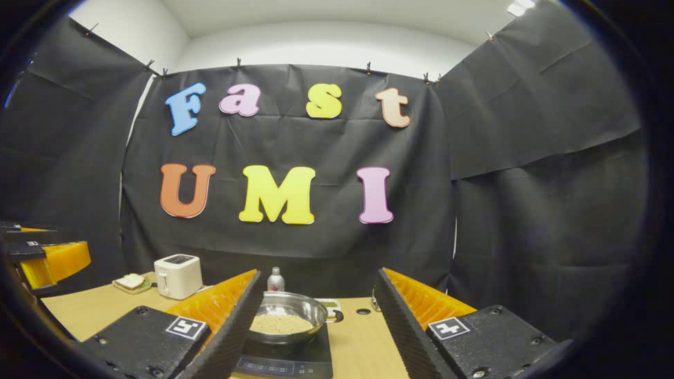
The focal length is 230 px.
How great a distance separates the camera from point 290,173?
108.4cm

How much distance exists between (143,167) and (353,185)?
3.942ft

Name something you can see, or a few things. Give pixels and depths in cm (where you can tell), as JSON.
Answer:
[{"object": "steel pot", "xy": [286, 318], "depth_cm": 54.7}, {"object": "black induction cooktop", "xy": [288, 360]}]

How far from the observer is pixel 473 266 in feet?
2.78

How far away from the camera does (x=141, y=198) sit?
869 millimetres

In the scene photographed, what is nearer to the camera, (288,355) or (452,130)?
(288,355)

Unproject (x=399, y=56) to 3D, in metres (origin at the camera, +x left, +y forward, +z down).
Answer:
(-0.535, 1.452, -1.214)

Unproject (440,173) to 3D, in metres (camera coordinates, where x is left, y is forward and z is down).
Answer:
(-0.559, 1.107, -0.097)

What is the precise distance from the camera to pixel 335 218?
104.9 cm

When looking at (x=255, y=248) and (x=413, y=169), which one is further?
(x=413, y=169)

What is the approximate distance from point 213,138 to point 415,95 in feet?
4.15

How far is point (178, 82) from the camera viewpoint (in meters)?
1.03

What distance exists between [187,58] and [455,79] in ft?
7.00

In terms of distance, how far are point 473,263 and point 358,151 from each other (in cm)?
87.2

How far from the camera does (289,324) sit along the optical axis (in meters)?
0.51

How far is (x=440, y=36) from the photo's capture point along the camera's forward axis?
162.4 cm

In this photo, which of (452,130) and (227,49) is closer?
(452,130)

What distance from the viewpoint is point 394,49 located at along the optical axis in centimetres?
148.6
